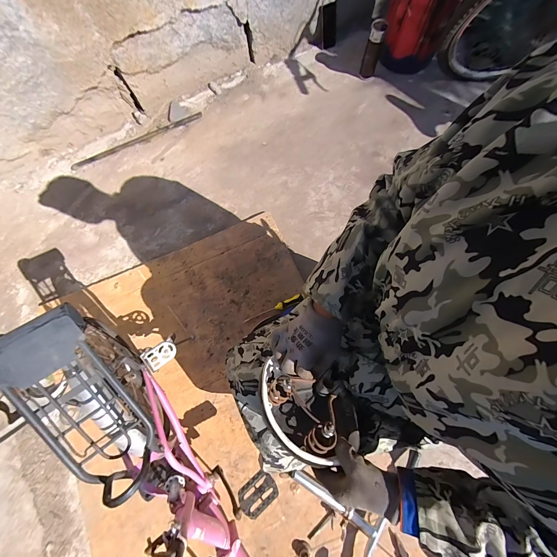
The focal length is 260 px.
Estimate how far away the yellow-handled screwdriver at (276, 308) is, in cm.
101.3
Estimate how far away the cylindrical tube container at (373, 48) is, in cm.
119.9
